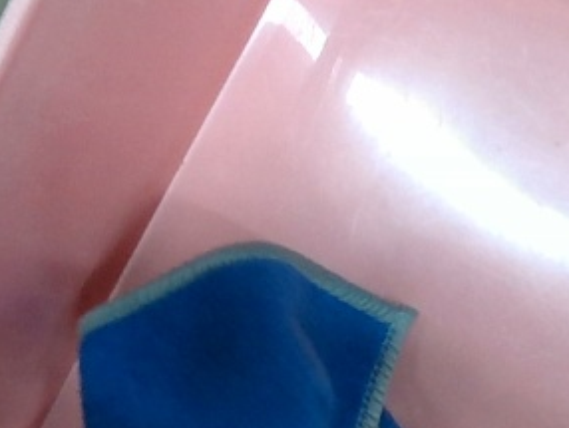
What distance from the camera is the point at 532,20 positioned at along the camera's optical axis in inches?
8.75

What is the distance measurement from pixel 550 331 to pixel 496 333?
0.016 meters

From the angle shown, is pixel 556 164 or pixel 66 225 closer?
pixel 66 225

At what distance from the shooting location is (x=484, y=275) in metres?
0.225

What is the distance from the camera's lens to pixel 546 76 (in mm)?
222

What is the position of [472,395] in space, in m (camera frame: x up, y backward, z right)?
(-0.055, -0.226, 0.057)

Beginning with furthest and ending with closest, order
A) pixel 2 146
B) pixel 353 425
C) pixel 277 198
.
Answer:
pixel 277 198 → pixel 353 425 → pixel 2 146

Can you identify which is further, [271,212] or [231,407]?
[271,212]

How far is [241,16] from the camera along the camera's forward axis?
0.225 metres

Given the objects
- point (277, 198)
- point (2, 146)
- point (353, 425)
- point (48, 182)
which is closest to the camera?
point (2, 146)

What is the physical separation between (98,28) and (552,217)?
0.135 meters

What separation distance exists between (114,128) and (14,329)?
0.059 metres

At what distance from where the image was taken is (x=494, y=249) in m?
0.225

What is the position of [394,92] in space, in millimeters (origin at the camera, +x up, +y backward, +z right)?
(35, -229, 33)

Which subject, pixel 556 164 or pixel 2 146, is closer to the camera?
pixel 2 146

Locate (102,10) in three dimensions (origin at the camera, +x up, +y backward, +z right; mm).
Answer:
(41, -163, -37)

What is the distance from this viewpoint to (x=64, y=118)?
0.172 m

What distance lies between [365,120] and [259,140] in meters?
0.032

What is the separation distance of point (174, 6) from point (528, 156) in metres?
0.108

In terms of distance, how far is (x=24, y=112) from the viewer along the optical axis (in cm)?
15.8

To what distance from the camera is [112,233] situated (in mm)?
225

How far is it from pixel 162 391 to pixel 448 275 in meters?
0.089

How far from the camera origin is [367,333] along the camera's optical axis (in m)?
0.218
